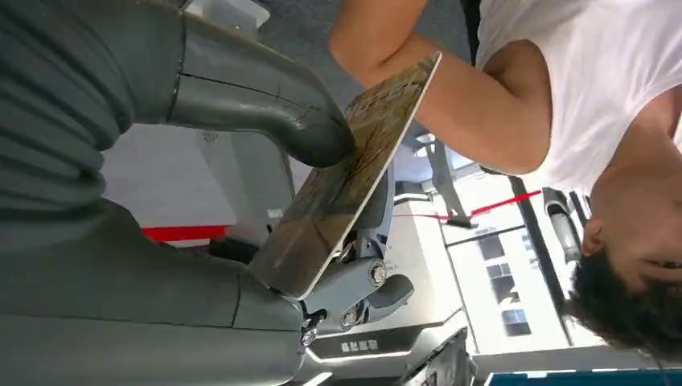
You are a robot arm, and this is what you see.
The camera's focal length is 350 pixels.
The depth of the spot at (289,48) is 1.72 m.
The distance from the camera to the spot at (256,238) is 1.09 m.
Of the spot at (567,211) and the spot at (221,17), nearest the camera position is the spot at (221,17).
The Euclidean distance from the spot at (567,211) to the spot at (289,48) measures 1.55 m.
